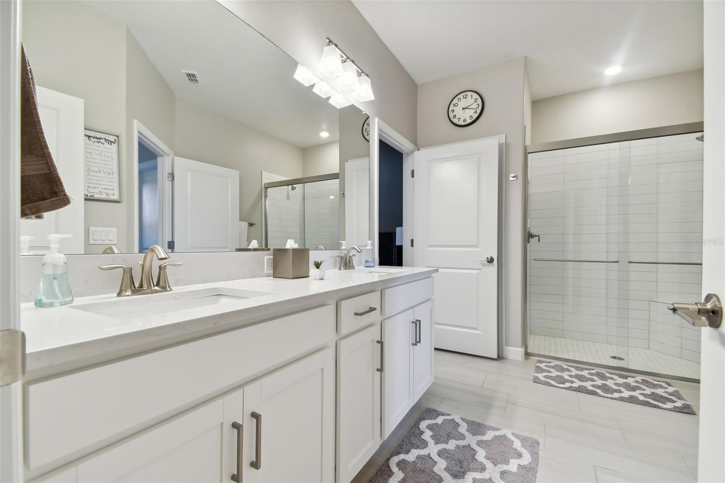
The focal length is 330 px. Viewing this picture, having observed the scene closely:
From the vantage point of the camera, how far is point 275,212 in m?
1.64

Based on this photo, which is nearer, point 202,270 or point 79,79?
point 79,79

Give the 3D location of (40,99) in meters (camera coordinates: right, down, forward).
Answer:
(-0.82, -0.36, 0.84)

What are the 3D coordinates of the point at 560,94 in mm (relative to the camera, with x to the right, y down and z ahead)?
(2251, -1665, 3719)

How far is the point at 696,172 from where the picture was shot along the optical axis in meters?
2.55

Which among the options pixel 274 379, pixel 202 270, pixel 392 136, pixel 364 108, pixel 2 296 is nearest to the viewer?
pixel 2 296

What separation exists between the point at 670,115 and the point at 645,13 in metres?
1.40

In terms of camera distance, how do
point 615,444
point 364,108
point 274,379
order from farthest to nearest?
1. point 364,108
2. point 615,444
3. point 274,379

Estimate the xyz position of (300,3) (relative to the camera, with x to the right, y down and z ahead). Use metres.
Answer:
(-0.34, -1.31, 1.81)

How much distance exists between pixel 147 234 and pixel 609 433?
2406 millimetres

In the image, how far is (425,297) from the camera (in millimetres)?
2002

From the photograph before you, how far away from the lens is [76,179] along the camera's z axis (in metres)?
0.91

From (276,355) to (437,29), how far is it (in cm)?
271

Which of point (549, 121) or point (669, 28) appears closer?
point (669, 28)

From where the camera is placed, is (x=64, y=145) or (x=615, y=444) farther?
(x=615, y=444)

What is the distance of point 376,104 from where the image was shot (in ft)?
8.61

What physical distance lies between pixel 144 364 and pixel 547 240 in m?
3.35

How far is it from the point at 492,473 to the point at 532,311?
1.97 m

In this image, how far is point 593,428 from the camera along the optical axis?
181 cm

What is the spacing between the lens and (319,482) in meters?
1.06

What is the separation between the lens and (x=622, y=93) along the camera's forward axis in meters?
3.45

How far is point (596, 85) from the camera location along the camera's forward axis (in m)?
3.48

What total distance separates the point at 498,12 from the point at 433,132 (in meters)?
1.14
